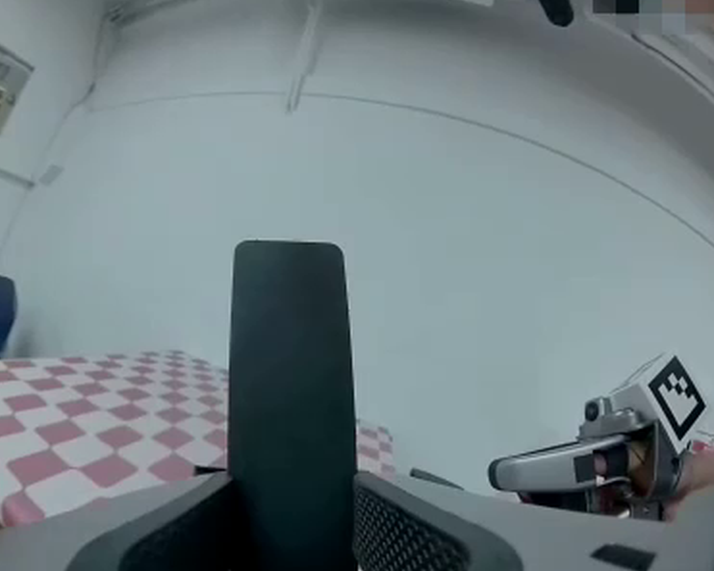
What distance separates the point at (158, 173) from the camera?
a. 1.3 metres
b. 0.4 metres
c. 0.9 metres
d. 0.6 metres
a. 1.3 metres
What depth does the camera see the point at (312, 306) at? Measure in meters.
0.1 metres
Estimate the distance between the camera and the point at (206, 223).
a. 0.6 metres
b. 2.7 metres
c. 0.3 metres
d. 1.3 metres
d. 1.3 metres
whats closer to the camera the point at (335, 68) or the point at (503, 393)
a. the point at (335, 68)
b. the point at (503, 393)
b. the point at (503, 393)
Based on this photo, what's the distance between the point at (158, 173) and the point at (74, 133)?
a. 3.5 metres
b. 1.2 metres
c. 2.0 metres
b. 1.2 metres
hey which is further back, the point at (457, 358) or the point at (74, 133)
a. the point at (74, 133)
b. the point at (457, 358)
a. the point at (74, 133)
